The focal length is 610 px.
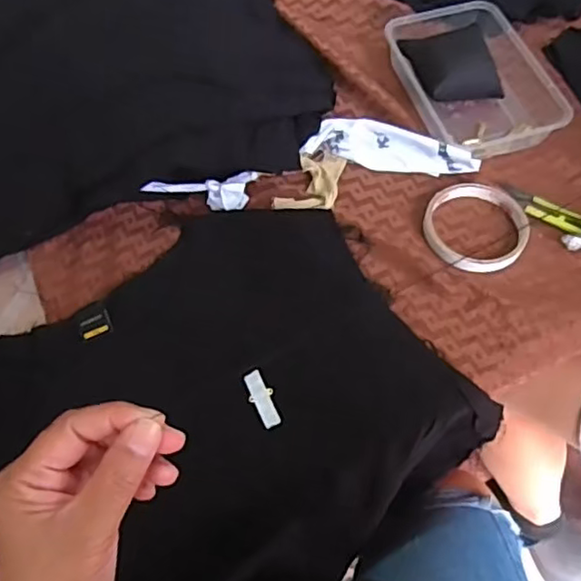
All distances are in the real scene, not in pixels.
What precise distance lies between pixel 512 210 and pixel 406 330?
0.154 meters

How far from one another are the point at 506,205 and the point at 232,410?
11.62 inches

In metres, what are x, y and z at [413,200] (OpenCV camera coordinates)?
(0.107, -0.079, 0.553)

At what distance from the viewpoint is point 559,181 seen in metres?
0.564

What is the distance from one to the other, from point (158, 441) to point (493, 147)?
17.67 inches

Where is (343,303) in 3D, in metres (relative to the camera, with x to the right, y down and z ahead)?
(0.041, 0.011, 0.494)

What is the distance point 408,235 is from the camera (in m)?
0.532

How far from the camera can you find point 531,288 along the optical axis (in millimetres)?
507

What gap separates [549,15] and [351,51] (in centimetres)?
23.7

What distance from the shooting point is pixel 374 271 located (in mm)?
514

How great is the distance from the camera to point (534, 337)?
0.483 metres

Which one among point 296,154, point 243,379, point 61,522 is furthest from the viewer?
point 296,154

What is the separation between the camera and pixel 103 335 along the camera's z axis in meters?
0.475

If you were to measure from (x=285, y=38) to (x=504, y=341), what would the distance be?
36.0 centimetres

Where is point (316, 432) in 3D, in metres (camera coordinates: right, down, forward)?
(0.018, 0.105, 0.452)

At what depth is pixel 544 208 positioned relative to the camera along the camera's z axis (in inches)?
21.40

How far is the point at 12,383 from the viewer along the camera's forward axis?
457mm

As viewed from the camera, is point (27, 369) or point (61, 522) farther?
point (27, 369)

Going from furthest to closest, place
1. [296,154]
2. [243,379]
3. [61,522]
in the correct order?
[296,154]
[243,379]
[61,522]

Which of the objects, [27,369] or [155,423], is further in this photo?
[27,369]

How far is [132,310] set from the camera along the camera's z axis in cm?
48.5

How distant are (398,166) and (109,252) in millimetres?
269
